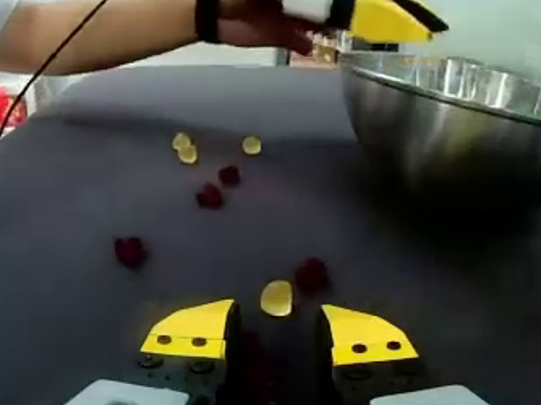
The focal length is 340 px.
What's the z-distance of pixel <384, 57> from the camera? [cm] Roughly 24.0 cm
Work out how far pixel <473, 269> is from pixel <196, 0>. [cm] Roughly 29.5 cm
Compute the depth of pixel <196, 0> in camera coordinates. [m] Roughly 0.259 m
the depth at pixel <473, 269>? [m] Roughly 0.160 m
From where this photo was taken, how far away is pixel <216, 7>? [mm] Roughly 257 mm
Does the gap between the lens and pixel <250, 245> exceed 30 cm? No
